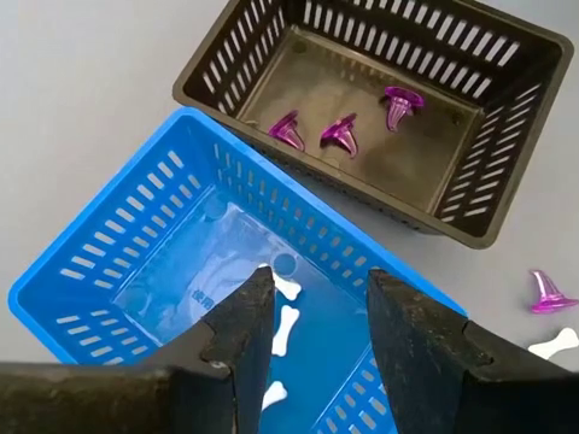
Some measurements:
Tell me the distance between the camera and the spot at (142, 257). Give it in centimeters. 20.8 cm.
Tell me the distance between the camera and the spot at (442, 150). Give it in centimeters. 23.0 cm.
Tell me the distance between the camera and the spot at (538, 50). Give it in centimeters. 19.1 cm.
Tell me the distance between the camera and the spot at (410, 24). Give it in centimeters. 21.1 cm.
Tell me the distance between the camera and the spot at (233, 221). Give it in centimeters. 21.7 cm.
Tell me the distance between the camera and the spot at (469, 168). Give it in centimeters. 21.1 cm.
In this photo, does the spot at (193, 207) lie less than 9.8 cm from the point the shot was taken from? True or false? False.
